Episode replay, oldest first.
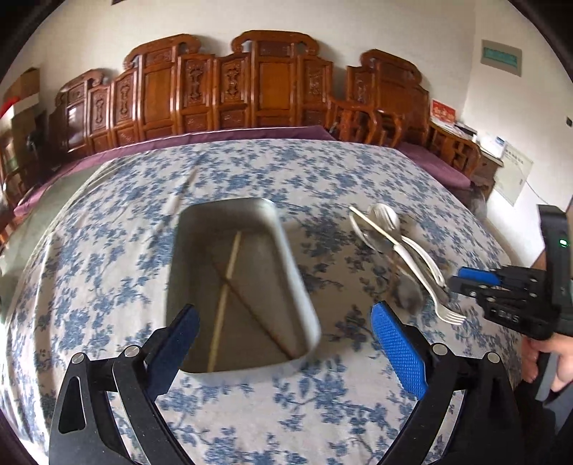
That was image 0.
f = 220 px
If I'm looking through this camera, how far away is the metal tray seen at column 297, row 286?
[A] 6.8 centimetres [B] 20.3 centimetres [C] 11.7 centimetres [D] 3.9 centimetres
B
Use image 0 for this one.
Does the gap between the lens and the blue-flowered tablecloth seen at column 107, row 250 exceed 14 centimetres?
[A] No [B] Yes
B
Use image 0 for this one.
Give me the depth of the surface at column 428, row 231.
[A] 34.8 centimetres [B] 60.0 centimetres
A
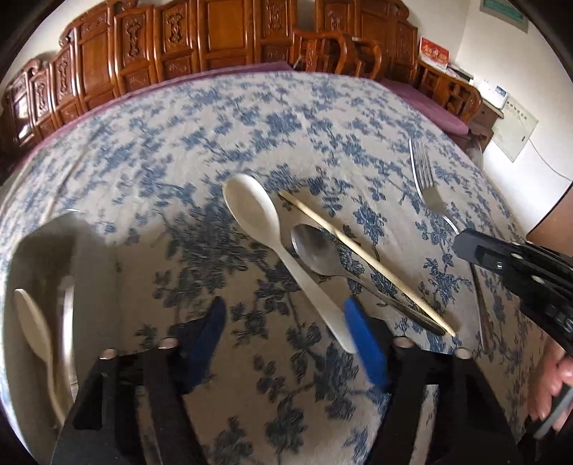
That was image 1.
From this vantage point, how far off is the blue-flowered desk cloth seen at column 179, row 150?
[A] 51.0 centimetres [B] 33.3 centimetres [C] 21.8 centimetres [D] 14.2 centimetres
C
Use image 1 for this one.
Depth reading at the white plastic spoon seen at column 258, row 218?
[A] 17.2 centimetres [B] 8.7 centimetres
A
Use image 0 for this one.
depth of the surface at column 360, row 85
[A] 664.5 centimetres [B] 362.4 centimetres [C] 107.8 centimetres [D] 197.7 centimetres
C
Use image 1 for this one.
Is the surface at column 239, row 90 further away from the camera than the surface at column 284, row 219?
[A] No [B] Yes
B
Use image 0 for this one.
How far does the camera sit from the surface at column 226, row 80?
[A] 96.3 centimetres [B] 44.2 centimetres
A
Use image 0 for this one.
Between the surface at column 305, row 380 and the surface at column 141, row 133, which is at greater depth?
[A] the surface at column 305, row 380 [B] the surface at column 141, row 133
B
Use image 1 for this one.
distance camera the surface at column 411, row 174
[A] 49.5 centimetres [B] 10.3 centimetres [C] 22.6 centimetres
C
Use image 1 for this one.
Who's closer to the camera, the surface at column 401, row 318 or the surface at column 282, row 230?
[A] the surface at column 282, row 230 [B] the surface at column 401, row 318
B
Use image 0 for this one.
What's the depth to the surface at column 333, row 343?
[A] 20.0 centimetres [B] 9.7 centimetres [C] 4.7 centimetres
A
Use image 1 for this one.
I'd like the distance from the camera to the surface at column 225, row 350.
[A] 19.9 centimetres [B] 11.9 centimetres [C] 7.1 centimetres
B
